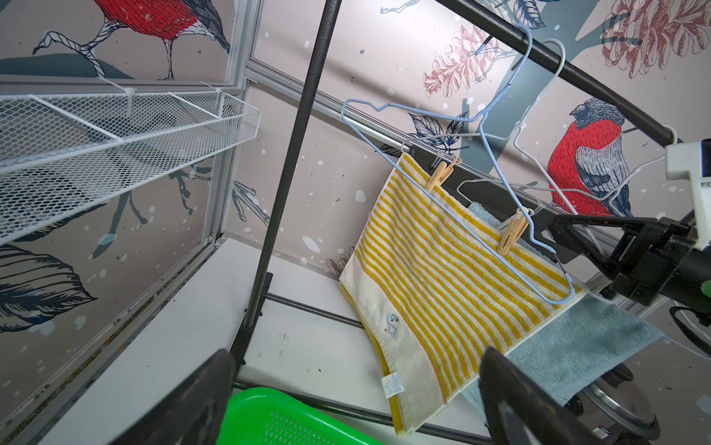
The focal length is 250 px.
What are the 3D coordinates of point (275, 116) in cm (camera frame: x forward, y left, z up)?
(60.1, 18.9, 22.8)

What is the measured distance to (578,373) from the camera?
0.399 m

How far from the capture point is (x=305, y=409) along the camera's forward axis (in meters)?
0.351

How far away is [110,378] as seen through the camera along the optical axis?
0.370 metres

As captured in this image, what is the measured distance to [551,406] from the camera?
6.6 cm

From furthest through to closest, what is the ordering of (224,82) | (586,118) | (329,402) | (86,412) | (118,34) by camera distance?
(586,118), (224,82), (329,402), (86,412), (118,34)

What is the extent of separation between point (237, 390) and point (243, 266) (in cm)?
27.8

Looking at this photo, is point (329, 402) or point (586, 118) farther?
point (586, 118)

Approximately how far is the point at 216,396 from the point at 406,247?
0.432 meters

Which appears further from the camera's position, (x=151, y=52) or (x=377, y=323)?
(x=377, y=323)

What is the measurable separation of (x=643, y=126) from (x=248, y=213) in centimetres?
78.9

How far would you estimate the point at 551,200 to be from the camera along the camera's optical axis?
652 millimetres

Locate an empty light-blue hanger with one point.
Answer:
(429,194)

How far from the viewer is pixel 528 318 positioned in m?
0.329

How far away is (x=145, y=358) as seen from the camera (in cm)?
40.5

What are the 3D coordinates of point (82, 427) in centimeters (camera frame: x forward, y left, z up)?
(32.2, 35.0, -25.3)

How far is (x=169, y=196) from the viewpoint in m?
0.502

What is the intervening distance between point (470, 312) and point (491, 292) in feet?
0.150
